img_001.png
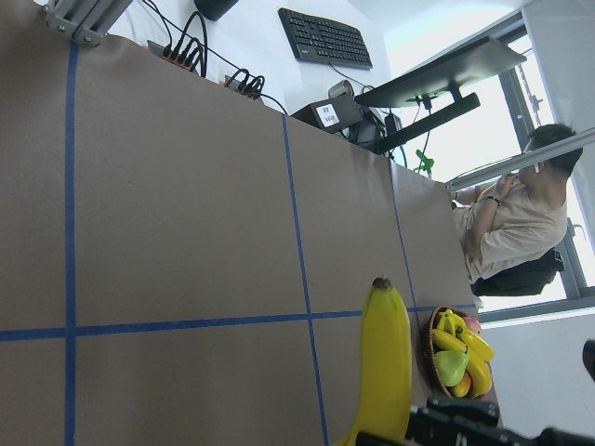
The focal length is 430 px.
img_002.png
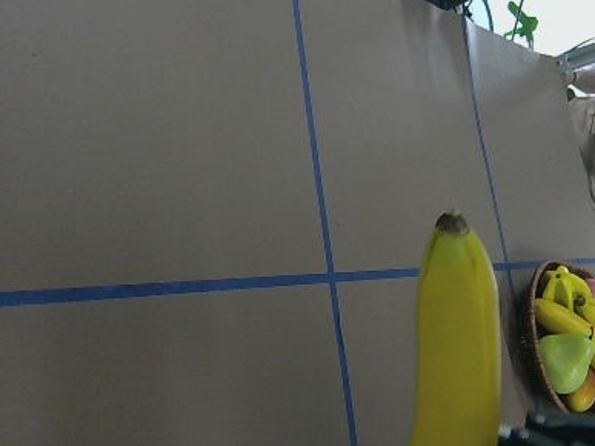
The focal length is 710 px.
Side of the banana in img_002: right.
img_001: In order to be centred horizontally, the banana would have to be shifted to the left.
